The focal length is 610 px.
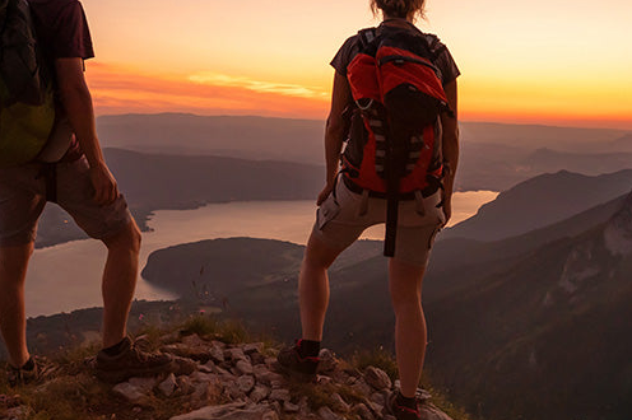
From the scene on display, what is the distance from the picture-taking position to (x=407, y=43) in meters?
4.52

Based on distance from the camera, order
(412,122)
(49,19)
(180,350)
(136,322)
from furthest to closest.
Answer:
(136,322) > (180,350) > (412,122) > (49,19)

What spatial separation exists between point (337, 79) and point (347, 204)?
1.01 metres

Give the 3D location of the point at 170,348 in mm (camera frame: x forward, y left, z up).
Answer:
(6011, 1487, -1355)

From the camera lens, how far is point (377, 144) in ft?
14.8

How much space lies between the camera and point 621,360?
72752 millimetres

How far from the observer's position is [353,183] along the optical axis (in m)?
4.67

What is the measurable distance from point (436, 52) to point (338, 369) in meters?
3.18

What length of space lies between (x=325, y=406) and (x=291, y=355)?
57 cm

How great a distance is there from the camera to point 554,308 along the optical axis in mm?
86567

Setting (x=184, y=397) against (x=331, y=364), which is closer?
(x=184, y=397)

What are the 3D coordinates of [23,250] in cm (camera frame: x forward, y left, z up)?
(430, 220, -30)

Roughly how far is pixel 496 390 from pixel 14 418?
7301cm

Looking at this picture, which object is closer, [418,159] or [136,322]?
[418,159]

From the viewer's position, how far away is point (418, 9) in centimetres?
481

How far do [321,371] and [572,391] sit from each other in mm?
70584

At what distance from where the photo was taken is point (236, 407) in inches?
191

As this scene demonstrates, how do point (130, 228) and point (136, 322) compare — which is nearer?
point (130, 228)

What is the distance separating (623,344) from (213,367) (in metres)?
78.0

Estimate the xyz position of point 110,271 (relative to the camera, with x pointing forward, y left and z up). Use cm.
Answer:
(465, 164, -48)

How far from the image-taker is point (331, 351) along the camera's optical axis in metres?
6.49

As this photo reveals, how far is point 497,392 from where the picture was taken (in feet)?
234

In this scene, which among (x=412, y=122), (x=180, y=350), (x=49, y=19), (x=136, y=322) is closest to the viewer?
(x=49, y=19)
